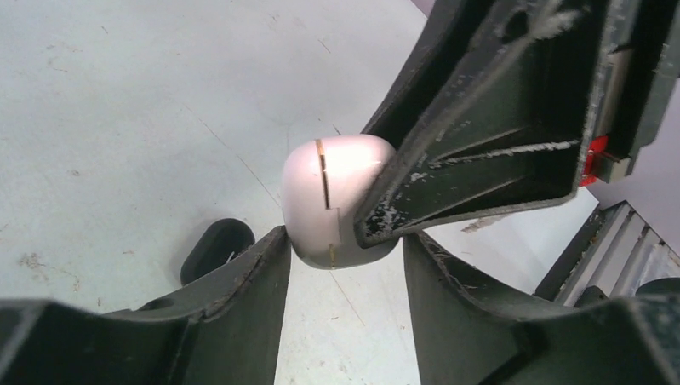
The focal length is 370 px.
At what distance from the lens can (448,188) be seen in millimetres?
125

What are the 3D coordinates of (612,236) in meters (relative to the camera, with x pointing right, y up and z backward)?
(0.383, -0.062, -0.500)

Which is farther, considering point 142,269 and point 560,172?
point 142,269

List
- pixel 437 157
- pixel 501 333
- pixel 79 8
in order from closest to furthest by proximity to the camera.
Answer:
1. pixel 501 333
2. pixel 437 157
3. pixel 79 8

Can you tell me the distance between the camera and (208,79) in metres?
0.377

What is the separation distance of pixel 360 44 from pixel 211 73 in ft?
0.723

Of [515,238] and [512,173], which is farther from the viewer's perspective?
[515,238]

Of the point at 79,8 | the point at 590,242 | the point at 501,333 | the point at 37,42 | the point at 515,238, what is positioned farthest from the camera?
the point at 590,242

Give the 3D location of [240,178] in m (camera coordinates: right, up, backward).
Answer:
(-0.090, 0.013, -0.334)

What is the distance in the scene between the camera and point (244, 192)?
1.080 feet

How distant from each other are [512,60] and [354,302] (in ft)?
0.833

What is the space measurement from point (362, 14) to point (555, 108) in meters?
0.500

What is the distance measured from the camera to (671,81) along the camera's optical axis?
0.345 ft

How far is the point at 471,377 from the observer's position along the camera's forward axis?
71 mm

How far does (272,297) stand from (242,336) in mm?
37

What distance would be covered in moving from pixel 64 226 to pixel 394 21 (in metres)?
0.512

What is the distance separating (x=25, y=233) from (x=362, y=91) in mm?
353

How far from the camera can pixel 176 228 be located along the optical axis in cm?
29.1

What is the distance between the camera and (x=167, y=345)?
0.183 feet

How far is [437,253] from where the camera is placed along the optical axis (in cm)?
11.2

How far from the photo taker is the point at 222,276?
94mm

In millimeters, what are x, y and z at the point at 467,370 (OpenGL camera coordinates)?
(26, -36, -73)

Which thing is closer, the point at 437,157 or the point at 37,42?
the point at 437,157
